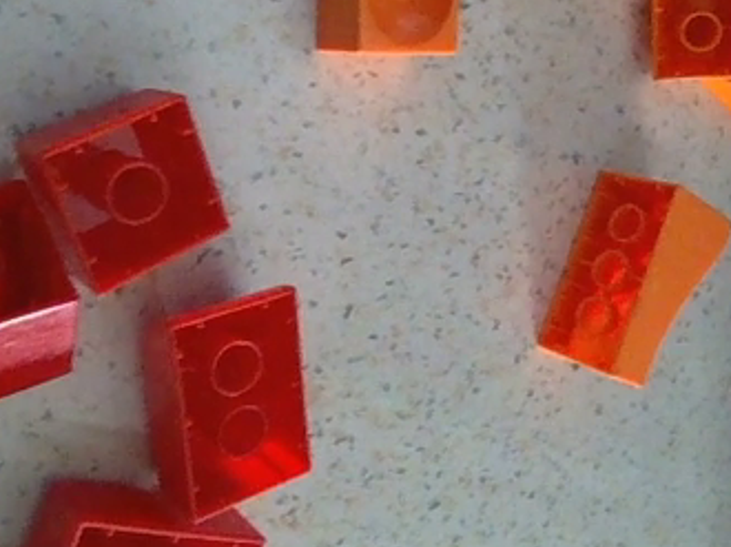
### In this picture, the tall orange wedge-shaped plastic brick located at [652, 238] is left of the gripper or right?
[A] right
[B] left
A

### Identify whether the red lego located at [120, 171] is left or right of the gripper in the image.
[A] right
[B] left
B

### Robot, how far forward along the approach axis is the red lego located at [120, 171] from your fingertips?
[A] 8.2 cm
[B] 1.8 cm
[C] 4.9 cm
[D] 3.0 cm
A

### How far forward of the tool tip is the tall orange wedge-shaped plastic brick located at [652, 238], along the tool axis?
[A] 16.5 cm
[B] 28.9 cm
A

